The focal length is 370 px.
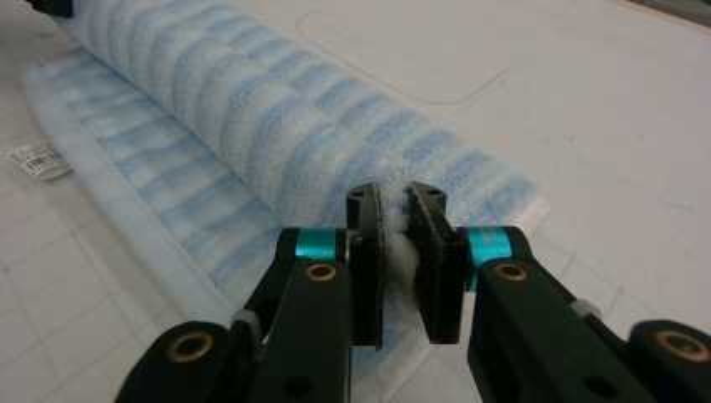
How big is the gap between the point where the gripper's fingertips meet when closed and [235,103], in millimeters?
91

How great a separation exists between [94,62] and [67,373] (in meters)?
0.187

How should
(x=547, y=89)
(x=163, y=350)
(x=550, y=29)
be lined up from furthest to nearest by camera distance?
(x=550, y=29) > (x=547, y=89) > (x=163, y=350)

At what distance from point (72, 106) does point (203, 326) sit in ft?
0.661

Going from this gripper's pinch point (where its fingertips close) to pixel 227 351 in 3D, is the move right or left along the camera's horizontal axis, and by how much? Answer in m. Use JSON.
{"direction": "left", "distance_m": 0.027}

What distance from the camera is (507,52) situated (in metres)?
0.247

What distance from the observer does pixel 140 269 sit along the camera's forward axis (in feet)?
0.463

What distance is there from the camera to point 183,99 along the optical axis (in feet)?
0.569

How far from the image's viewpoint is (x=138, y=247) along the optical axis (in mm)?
146

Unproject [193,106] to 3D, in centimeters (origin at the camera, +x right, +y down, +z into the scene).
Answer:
(-7.5, -4.5, 17.0)

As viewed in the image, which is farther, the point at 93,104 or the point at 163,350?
the point at 93,104

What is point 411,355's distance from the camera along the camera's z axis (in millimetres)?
120

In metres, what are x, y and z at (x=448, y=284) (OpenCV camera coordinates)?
(0.020, 0.018, 0.078)

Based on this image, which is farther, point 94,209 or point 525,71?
point 525,71

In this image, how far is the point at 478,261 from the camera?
0.256ft

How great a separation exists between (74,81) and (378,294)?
23.1 centimetres

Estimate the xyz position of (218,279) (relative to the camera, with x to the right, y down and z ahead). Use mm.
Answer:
(-47, 27, 127)

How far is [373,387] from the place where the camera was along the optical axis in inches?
3.94

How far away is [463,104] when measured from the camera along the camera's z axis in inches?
8.25

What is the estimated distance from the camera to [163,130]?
18.8 centimetres

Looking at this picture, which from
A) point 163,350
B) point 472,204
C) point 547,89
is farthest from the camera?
point 547,89

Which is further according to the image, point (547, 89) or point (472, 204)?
point (547, 89)

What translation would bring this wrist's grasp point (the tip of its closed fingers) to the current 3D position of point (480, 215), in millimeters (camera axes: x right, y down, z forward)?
(38, -3, 23)

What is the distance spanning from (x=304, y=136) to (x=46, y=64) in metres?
0.191

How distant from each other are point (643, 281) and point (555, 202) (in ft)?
0.150

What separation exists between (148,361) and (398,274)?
0.060 metres

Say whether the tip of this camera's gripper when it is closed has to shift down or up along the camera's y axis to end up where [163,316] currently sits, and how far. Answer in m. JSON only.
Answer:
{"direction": "down", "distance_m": 0.033}
